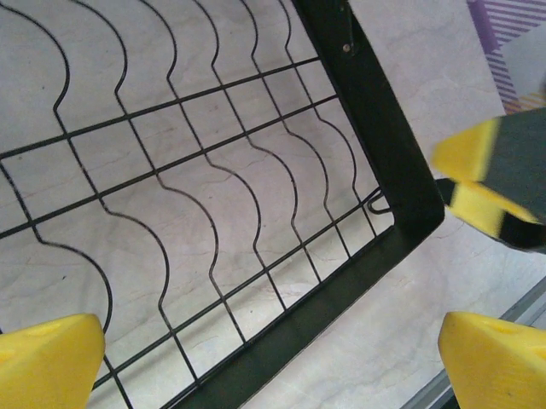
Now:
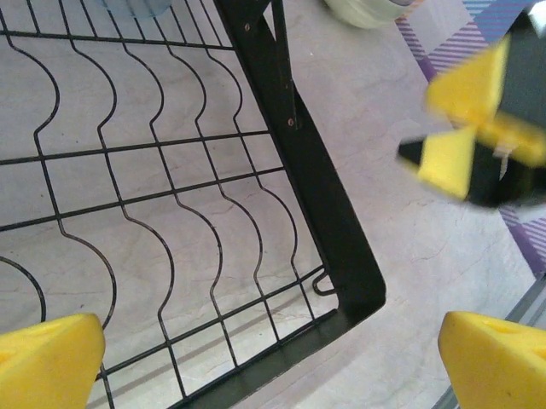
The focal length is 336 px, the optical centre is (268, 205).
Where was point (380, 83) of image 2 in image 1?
[419, 33]
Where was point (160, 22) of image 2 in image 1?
out of view
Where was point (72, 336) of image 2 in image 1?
on the gripper
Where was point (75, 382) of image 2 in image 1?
on the gripper
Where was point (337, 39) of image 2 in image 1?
out of view
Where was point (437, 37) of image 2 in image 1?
out of view
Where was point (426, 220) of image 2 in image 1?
hidden
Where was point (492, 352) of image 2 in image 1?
on the gripper
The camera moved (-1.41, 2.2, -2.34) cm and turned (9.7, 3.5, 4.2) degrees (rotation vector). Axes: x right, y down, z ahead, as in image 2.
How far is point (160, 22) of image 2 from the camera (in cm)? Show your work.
Match in image 1: out of view, so can't triangulate
Estimated depth ≈ 30.8 cm
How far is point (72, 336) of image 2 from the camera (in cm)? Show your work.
Match in image 1: it moves with the camera, so can't triangulate
Estimated depth ≈ 8.0 cm
